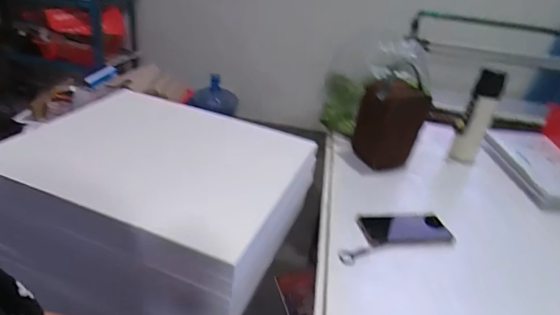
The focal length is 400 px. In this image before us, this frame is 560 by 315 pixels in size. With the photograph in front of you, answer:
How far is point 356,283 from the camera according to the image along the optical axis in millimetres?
651

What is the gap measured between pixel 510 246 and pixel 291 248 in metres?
1.10

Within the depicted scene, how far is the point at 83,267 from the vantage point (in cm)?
56.5

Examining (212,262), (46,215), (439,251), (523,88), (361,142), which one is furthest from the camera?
(523,88)

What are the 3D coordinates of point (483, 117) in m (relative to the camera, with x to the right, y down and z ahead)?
(0.526, -0.103, 1.036)

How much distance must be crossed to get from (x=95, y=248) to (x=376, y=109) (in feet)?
2.16

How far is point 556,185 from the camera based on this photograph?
89.5 centimetres

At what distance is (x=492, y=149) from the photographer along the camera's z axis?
1.02 metres

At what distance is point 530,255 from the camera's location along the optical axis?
68.9 centimetres

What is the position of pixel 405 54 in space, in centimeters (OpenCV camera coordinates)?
(34.2, -27.9, 109.1)

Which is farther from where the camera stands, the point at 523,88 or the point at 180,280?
the point at 523,88

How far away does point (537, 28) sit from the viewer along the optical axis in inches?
85.34

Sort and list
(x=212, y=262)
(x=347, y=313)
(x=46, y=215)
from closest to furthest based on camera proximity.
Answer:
1. (x=212, y=262)
2. (x=46, y=215)
3. (x=347, y=313)

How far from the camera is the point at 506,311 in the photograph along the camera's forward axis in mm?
632

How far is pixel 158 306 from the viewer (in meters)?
0.55

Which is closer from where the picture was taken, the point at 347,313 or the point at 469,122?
the point at 347,313

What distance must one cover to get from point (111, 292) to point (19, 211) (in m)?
0.17

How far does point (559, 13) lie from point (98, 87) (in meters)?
2.29

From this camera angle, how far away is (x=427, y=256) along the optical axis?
0.70m

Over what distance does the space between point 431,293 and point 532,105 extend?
5.908ft

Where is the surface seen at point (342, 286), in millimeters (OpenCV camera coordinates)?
(100, 207, 641)

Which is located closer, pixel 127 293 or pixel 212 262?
pixel 212 262

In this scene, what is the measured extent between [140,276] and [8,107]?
2131 mm
